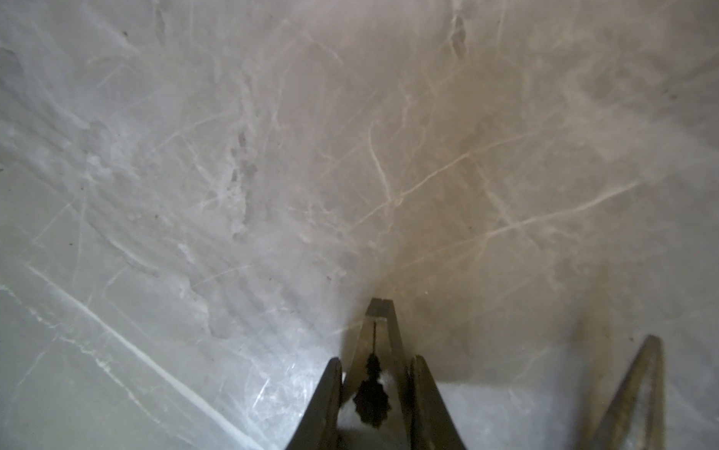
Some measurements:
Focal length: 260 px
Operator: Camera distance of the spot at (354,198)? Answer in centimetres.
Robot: 9.5 cm
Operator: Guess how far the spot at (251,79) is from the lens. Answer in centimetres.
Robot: 9.6 cm
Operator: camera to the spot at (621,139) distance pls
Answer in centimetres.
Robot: 8.0 cm
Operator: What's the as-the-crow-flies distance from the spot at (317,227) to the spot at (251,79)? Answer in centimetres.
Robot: 5.6 cm
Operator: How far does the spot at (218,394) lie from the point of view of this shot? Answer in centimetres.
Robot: 11.2 cm
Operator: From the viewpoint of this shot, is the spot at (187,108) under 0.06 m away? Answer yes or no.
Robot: no
